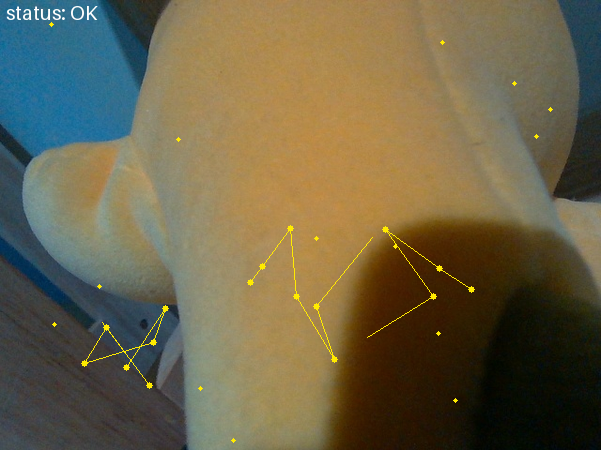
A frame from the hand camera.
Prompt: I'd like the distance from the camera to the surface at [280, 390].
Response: 6.2 cm

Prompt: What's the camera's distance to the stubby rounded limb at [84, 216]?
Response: 9.9 cm

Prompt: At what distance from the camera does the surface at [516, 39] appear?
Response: 7.9 cm

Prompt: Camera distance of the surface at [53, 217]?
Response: 9.9 cm

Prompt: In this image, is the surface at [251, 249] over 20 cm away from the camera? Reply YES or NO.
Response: NO

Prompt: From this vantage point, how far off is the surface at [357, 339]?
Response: 6.3 cm

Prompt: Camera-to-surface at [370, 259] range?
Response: 6.5 cm

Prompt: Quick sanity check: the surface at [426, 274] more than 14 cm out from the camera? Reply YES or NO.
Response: NO

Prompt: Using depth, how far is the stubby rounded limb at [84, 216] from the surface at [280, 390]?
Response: 7.3 cm

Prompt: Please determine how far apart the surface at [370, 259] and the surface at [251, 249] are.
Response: 2.2 cm

